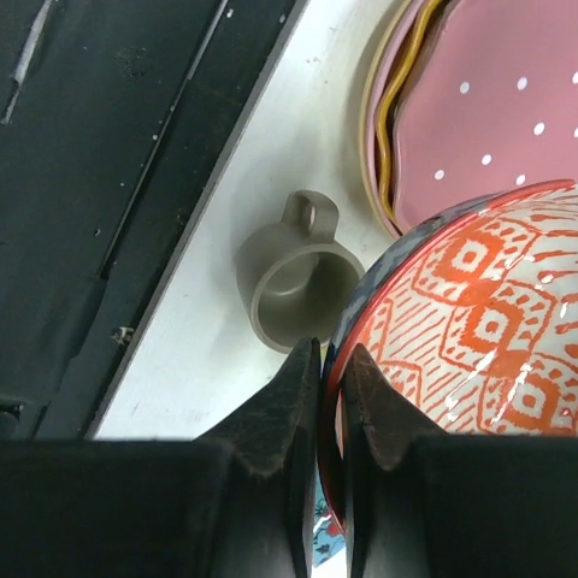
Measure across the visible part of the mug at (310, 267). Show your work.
True size ≈ 6.0 cm
Edges: (242, 297), (348, 251)
Size in the image = √((348 - 242)² + (297 - 251)²) = 116 px
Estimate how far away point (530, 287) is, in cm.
16.8
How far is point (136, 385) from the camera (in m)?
0.32
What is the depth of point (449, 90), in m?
0.25
